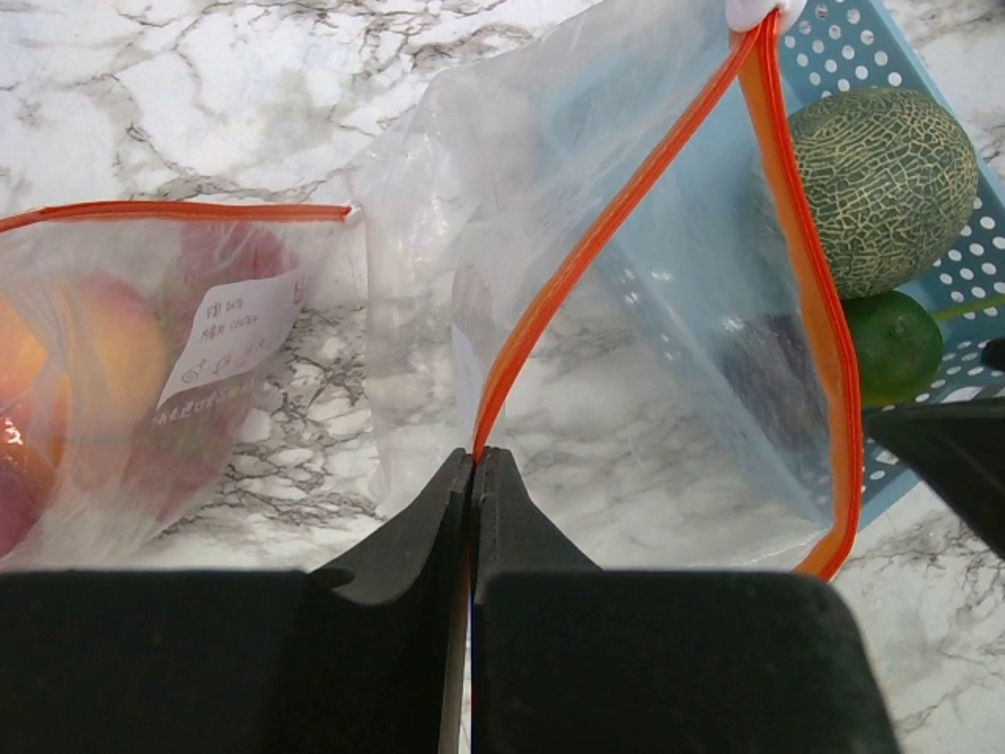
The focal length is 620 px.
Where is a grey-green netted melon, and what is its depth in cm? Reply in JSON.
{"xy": [888, 164], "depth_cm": 30.7}
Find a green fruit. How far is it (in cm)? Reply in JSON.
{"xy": [899, 338], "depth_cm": 37.1}
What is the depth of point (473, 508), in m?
0.108
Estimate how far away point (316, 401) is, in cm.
38.7
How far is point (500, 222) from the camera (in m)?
0.395
